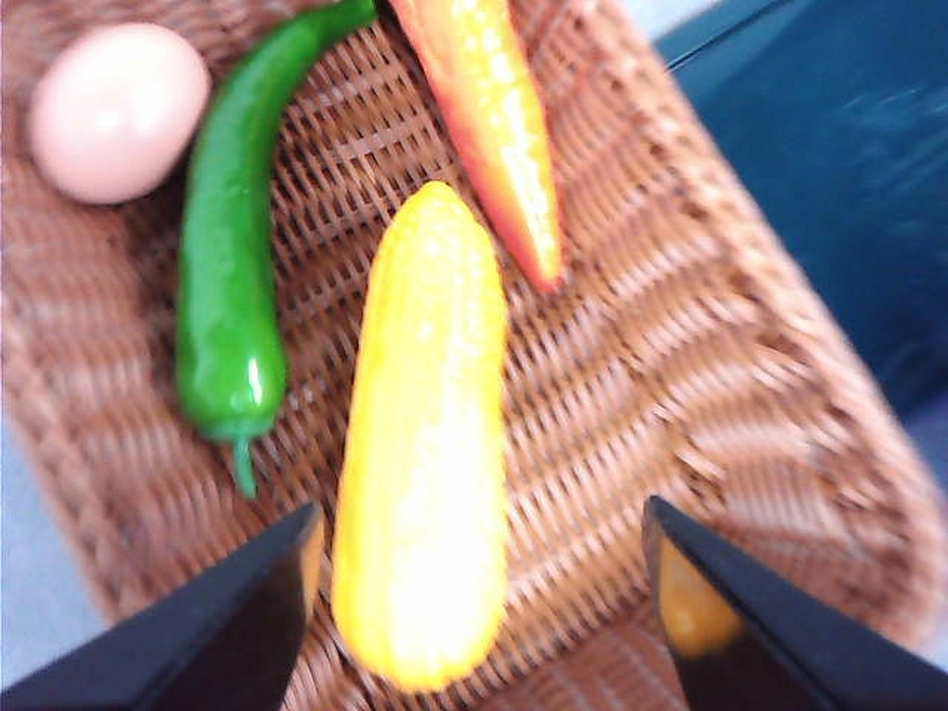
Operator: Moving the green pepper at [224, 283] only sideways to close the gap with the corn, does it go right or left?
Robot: Right
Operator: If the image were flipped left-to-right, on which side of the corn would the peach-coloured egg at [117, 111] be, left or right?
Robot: Right
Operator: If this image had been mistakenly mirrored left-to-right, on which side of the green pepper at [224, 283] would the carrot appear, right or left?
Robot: Left
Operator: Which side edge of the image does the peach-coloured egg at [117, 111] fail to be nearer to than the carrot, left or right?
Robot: Right
